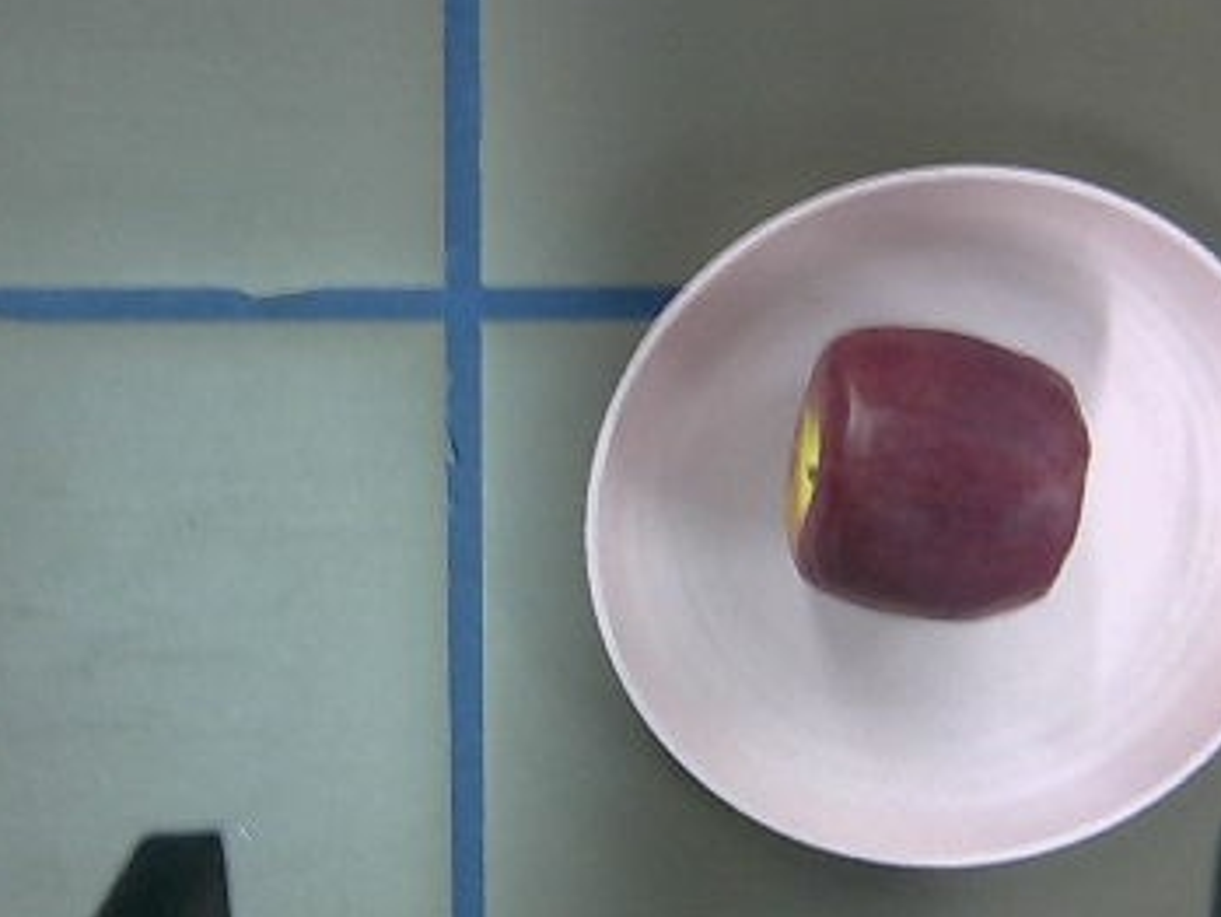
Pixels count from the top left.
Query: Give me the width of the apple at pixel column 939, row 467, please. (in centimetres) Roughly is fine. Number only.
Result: 7
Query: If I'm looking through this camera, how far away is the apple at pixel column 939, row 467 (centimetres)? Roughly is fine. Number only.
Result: 39
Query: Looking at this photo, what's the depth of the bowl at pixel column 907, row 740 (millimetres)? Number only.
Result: 480
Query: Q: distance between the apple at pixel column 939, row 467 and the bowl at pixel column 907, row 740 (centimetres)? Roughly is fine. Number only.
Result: 12
